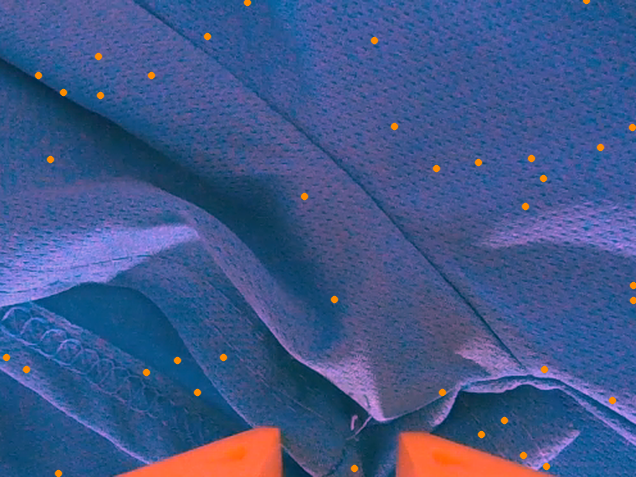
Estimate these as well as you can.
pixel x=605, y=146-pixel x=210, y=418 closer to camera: pixel x=605, y=146
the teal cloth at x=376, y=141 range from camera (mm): 87
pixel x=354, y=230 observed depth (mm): 87
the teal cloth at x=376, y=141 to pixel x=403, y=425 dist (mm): 53
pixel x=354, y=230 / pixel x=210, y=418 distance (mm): 54
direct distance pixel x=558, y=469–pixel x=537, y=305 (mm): 39
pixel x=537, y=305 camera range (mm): 82
